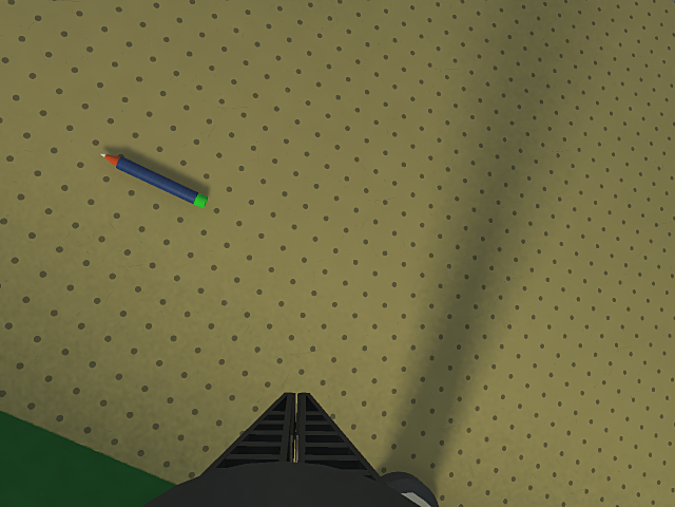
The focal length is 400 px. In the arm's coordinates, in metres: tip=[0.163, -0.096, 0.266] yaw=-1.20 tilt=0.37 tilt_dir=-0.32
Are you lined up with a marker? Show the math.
Marker: at (157, 180)
Where the gripper would land: (242, 333)
Offset right in the image ≈ -0.088 m
Offset up in the image ≈ 0.152 m
Image right, in the arm's axes = (cos(yaw), sin(yaw)) = (cos(-1.20), sin(-1.20)) = (0.362, -0.932)
Image up, in the arm's axes = (-sin(yaw), cos(yaw)) = (0.932, 0.362)
Move = offset right × image right + offset up × image up = -0.088 × (0.362, -0.932) + 0.152 × (0.932, 0.362) = (0.110, 0.137) m
New position = tip + move = (0.163, -0.096) + (0.110, 0.137) = (0.273, 0.041) m
Length of the move = √(0.110² + 0.137²) = 0.176 m
Lined up (within 0.02 m)? 0.176 ≥ 0.02, so no
